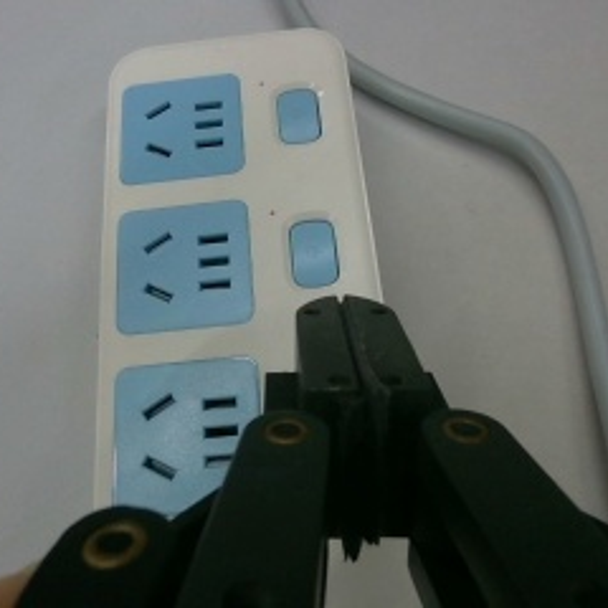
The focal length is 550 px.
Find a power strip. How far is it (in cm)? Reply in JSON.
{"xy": [239, 239], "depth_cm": 14.4}
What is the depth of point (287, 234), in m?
0.144
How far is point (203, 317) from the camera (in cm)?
13.7
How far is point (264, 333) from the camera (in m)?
0.135
